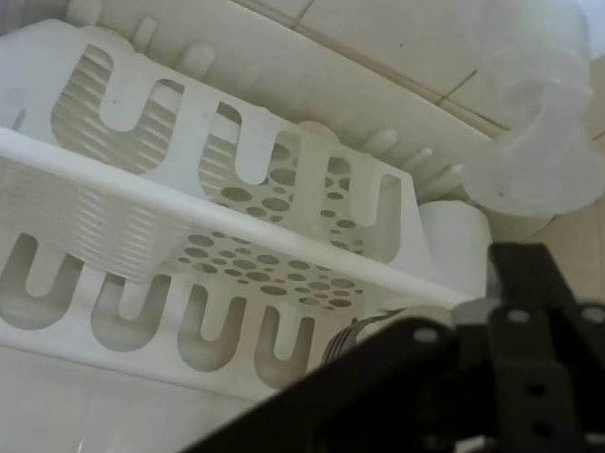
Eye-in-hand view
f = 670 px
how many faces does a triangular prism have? A triangular prism has five faces: two triangles and three rectangles or parallelograms.
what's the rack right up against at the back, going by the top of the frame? a tiled wall
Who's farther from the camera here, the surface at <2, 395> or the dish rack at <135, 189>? surface at <2, 395>
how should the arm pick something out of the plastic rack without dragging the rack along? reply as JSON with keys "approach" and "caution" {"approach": "come in from above and lift straight up", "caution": "keep the fingers clear of the slots and prongs so they don't snag"}
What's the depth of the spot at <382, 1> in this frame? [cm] 36.6
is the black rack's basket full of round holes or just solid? the rack is white, and part of it has round holes
